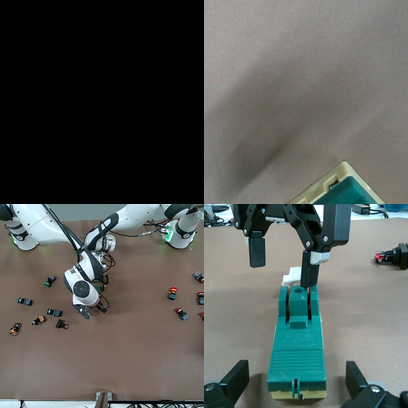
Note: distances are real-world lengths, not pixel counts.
- Now find how far the point at [343, 182] is from the point at [254, 67].
- 2.8 inches
- Distance to the point at [254, 197] exceeds distance to the point at [242, 28] by how much?
- 1.0 inches
- What is the depth value of the point at [254, 67]?
- 6.4 inches
- What's the depth to the point at [285, 69]?
- 6.4 inches
- Distance between the point at [266, 155] and the point at [254, 197] please
- 1.1 inches
- Straight-line distance, the point at [381, 0] to the point at [242, 28]?
- 2.6 inches
- Please report the distance between the lens and the point at [343, 182].
- 6.5 inches
